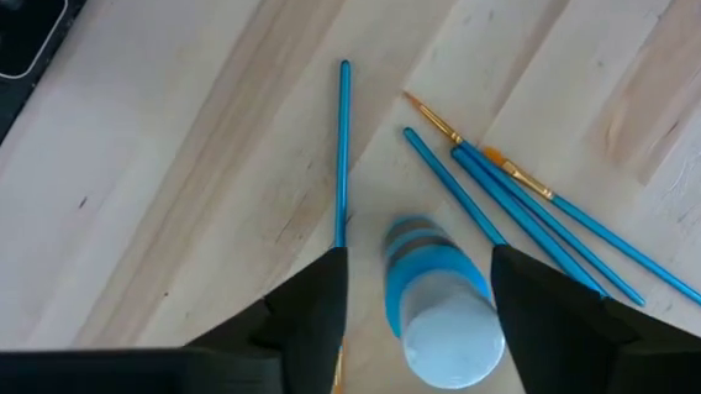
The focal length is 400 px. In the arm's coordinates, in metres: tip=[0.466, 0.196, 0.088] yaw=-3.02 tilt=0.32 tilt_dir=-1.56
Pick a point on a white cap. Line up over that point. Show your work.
White cap: at (453, 342)
Going straight down, the gripper lands at: (422, 255)
Gap right in the image: about 0.004 m
Gap up in the image: about -0.016 m
Image right, in the arm's axes = (cos(yaw), sin(yaw)) = (cos(-3.02), sin(-3.02)) = (-0.993, -0.121)
Image up, in the arm's axes = (-sin(yaw), cos(yaw)) = (0.121, -0.993)
Move = gap right * image right + gap up * image up = 0.004 * (-0.993, -0.121) + (-0.016) * (0.121, -0.993) = (-0.006, 0.015) m
Target = tip + move = (0.466, 0.196) + (-0.006, 0.015) = (0.460, 0.211) m
Length of the move = sqrt((-0.006)^2 + 0.015^2) = 0.016 m
Lined up before the move (within 0.02 m)? 0.016 < 0.02, so yes
